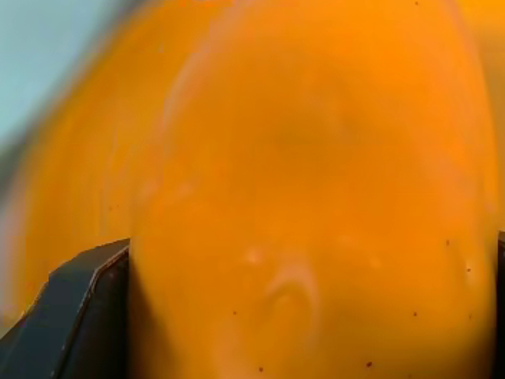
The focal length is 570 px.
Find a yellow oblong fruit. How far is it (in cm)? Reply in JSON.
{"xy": [314, 242], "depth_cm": 7.1}
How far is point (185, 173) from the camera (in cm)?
7.9
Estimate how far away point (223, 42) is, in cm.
8.5
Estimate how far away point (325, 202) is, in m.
0.07
